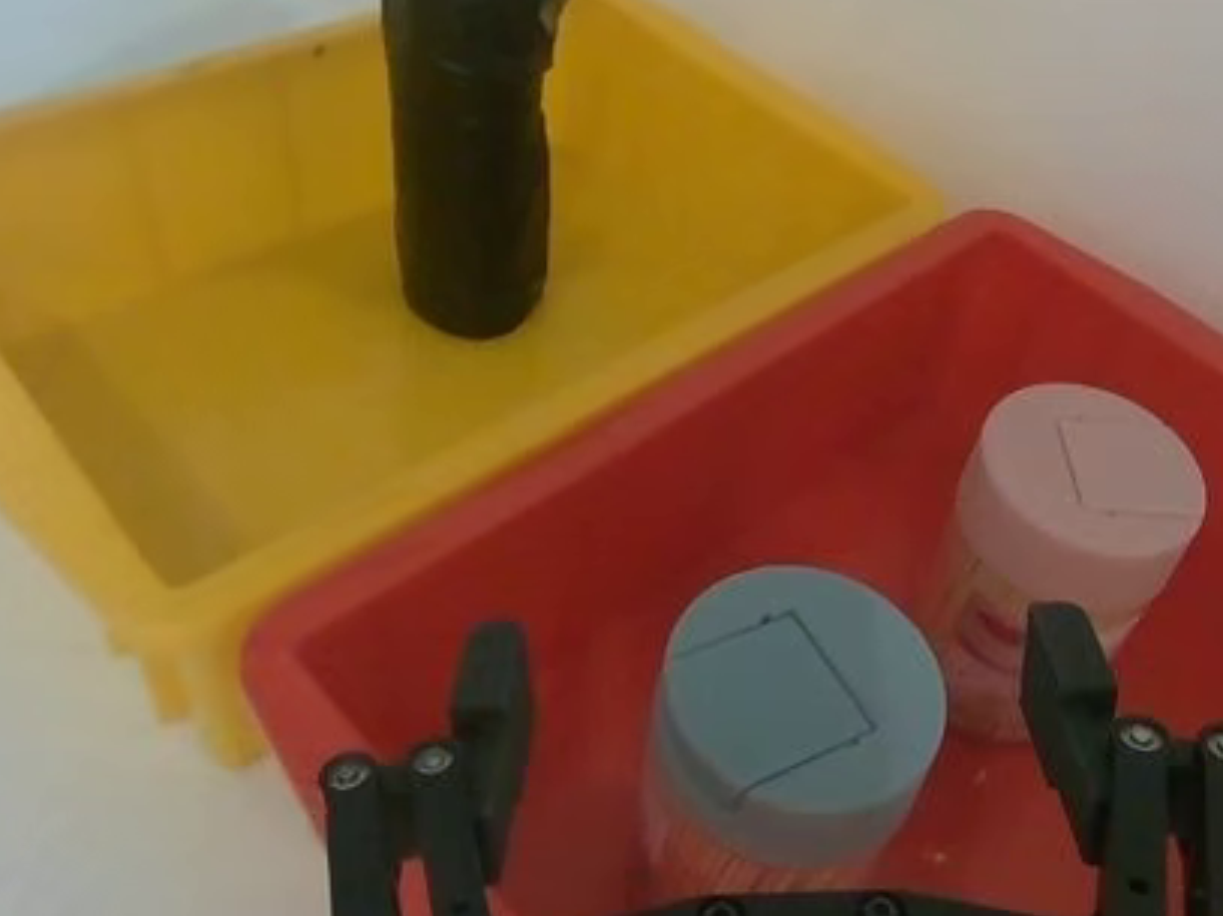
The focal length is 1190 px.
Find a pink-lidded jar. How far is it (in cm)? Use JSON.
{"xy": [1077, 500], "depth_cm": 24.8}
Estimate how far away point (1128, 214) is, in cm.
37.3
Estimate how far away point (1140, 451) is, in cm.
25.9
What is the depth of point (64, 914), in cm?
23.9
